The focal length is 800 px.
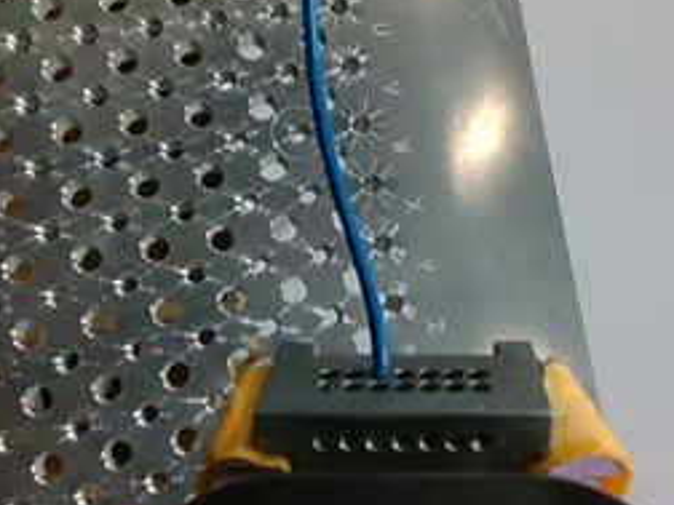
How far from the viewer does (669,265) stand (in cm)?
27.2

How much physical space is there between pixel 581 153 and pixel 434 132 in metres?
0.053

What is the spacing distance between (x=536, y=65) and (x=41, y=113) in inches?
6.38

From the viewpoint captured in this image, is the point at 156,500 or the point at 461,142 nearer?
the point at 156,500

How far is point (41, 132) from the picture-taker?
0.256 metres

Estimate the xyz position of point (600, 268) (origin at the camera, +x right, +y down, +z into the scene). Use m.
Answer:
(0.090, 0.005, 0.270)

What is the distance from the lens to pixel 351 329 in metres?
0.255

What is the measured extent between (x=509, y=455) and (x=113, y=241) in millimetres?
175

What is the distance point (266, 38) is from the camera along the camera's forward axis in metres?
0.266

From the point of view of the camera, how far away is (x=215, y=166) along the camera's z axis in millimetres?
260

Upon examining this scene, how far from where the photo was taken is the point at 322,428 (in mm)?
108

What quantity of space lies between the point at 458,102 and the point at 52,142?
5.09 inches

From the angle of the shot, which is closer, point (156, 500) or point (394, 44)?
point (156, 500)

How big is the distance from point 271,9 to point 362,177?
62 millimetres

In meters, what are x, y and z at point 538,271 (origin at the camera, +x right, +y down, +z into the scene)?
(0.067, 0.006, 0.263)

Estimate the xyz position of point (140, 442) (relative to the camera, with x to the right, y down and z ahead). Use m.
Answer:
(-0.059, 0.057, 0.245)

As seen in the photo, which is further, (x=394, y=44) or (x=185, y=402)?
(x=394, y=44)

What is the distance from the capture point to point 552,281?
0.861 feet

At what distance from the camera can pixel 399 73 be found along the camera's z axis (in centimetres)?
26.8

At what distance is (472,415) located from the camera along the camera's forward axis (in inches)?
4.18
